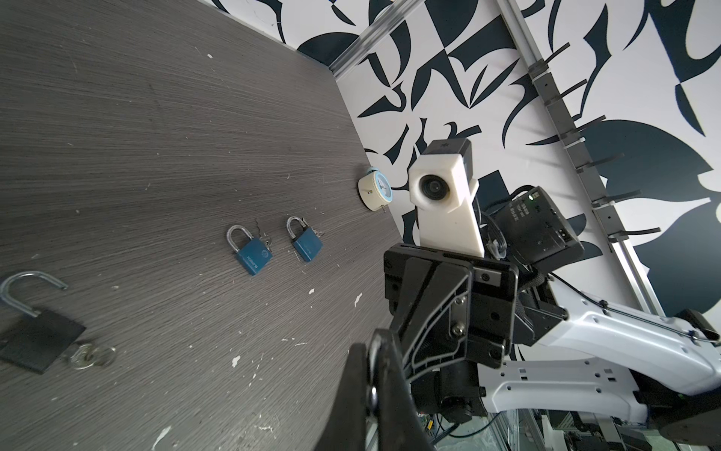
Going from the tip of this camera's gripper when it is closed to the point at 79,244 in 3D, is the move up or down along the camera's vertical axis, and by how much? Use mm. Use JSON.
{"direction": "up", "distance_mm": 27}

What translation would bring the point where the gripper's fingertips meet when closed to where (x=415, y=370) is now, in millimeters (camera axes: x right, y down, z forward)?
(28, 36, 58)

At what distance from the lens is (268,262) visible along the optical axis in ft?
1.165

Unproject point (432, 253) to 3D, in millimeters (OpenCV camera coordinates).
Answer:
(50, 28, 201)

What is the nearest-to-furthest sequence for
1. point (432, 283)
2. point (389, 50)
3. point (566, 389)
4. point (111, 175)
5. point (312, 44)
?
1. point (432, 283)
2. point (111, 175)
3. point (566, 389)
4. point (312, 44)
5. point (389, 50)

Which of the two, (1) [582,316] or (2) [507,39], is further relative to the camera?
(2) [507,39]

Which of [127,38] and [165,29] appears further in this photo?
[165,29]

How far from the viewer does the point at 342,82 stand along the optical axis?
2.647 ft

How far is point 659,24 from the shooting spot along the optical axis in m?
0.475

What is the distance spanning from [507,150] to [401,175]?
0.284m

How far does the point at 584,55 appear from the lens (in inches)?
20.89

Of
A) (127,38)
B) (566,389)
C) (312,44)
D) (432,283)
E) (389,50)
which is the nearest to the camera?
(432,283)

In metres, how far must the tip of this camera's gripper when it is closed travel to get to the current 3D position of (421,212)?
0.119

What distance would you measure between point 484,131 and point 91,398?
75.4 centimetres

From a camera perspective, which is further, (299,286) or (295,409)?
(299,286)

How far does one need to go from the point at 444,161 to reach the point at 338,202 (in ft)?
1.311

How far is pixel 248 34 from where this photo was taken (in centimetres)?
50.4

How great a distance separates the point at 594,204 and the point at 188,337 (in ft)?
2.375

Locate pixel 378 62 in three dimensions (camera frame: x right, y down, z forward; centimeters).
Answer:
(2.7, -42.1, 74.6)

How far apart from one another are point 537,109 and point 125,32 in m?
0.746

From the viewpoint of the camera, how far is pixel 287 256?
0.385 metres

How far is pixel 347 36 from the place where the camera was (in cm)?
70.8

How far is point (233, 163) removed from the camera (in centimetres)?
36.9

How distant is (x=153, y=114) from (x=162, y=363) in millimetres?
261

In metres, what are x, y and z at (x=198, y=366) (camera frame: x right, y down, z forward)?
(-0.171, 0.141, 0.252)

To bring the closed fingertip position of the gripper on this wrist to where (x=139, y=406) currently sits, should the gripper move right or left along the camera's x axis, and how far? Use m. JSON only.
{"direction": "left", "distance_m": 0.193}

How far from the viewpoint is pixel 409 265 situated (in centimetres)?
19.1
